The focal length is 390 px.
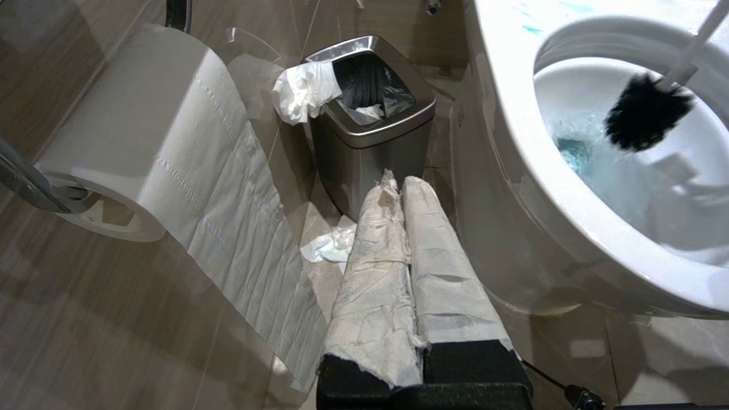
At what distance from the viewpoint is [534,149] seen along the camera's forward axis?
1.441 ft

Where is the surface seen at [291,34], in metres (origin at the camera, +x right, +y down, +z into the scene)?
(-0.129, -0.299, 0.695)

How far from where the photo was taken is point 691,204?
52.8 cm

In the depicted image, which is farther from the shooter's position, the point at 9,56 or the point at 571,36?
the point at 571,36

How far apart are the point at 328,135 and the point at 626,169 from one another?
19.02 inches

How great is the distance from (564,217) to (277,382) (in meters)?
0.558

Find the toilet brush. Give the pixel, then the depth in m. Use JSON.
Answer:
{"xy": [645, 111], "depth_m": 0.605}

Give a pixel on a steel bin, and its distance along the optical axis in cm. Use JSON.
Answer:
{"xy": [370, 135], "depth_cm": 62.9}

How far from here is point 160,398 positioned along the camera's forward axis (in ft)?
1.265

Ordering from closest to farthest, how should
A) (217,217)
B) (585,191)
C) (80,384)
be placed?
(217,217), (80,384), (585,191)

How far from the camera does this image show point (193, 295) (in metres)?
0.423

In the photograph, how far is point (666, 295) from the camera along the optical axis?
36.4cm

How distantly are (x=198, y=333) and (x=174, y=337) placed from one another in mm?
47

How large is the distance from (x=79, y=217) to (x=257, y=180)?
0.123 m

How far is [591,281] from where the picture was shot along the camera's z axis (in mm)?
429

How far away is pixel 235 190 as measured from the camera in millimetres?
272

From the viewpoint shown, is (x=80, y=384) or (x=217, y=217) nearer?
(x=217, y=217)

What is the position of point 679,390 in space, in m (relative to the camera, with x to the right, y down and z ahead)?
(0.588, 0.348, 0.735)

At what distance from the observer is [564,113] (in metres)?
0.661
